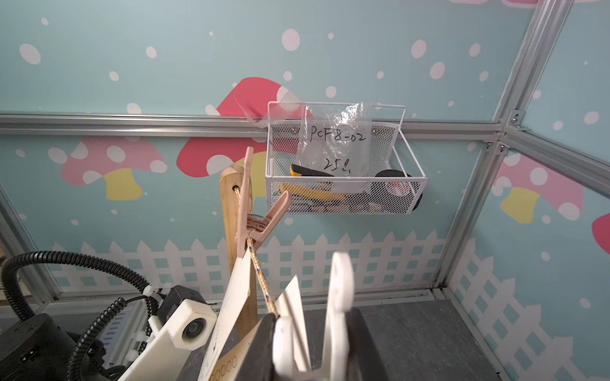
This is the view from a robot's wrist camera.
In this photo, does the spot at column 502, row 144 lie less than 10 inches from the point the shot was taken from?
no
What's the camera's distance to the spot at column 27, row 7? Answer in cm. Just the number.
37.3
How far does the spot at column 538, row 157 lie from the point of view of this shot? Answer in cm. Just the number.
46.4
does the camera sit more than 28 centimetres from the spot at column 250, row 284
no
